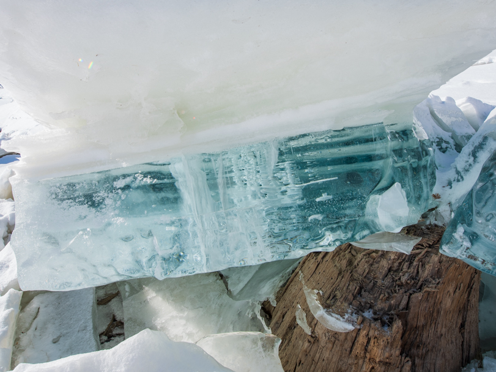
What is the length of the blue ice block at (x=221, y=208) at its widest or tallest, whichever is longer? Report lengths in cm. Just the number.
110.0
